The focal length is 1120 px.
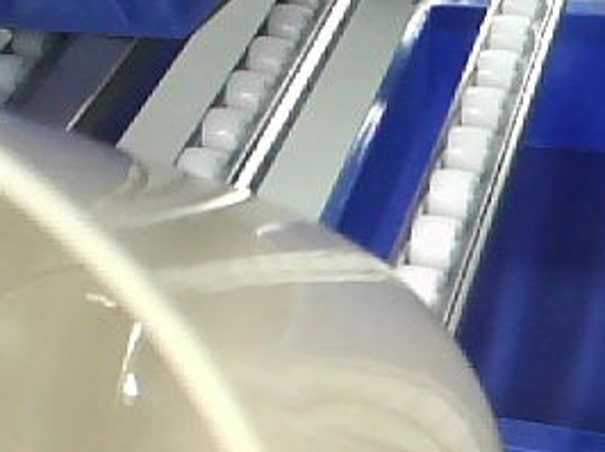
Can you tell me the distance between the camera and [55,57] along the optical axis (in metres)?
0.711

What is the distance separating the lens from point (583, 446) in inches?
28.76

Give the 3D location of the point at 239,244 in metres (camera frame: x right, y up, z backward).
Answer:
(-0.006, -0.002, -0.102)

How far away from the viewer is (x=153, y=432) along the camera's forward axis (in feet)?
0.564

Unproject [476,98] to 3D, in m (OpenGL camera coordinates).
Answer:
(0.100, 0.074, -0.637)

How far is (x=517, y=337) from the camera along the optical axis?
3.156 ft

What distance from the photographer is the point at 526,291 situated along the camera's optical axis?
996 mm

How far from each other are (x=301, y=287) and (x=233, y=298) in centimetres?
1.5

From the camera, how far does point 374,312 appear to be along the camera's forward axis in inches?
4.37

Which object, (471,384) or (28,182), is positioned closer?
(28,182)

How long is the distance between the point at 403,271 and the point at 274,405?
1.500ft

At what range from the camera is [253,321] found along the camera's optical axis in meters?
0.087

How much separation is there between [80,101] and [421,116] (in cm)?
45.5

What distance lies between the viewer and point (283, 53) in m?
0.711

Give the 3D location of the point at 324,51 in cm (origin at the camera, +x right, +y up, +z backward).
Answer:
(1.4, 11.1, -71.4)

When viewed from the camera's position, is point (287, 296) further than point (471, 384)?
No

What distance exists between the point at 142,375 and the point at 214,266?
8.1 centimetres

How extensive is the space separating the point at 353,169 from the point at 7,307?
78.0cm

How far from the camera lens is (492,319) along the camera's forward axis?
3.224ft

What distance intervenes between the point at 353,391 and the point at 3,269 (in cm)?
8.4
